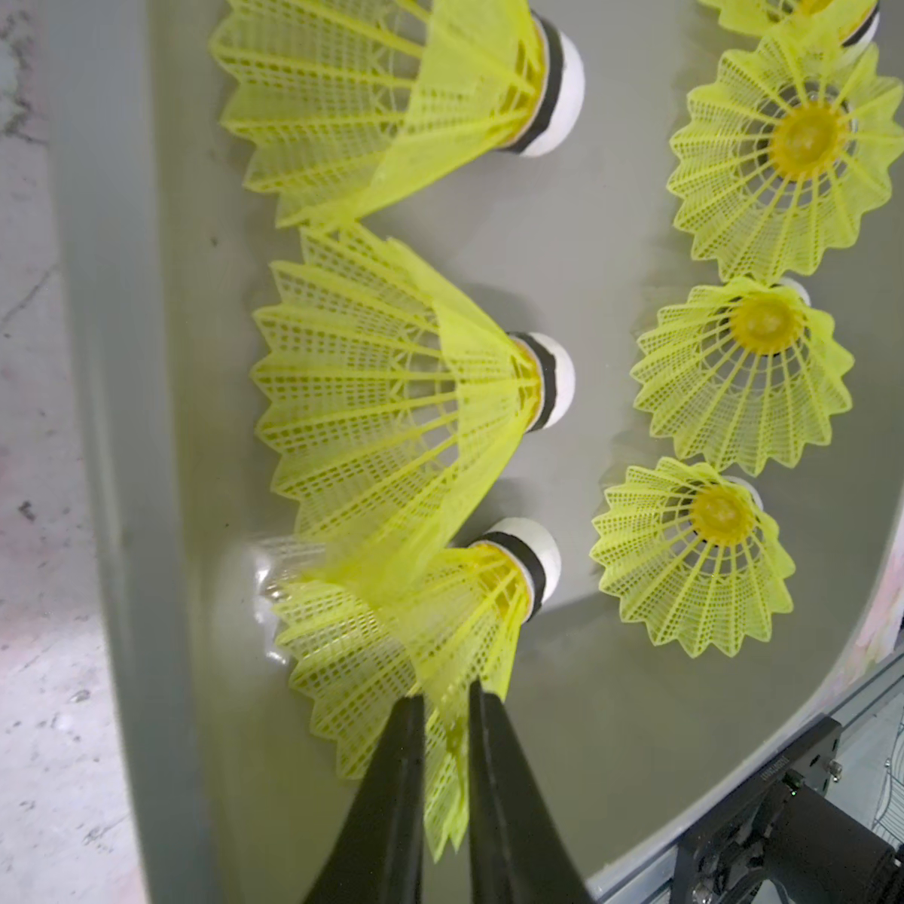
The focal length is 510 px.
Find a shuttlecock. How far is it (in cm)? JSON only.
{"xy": [696, 563], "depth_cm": 20.1}
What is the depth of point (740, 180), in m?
0.18
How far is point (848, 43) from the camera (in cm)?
17.6
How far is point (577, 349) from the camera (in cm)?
16.6
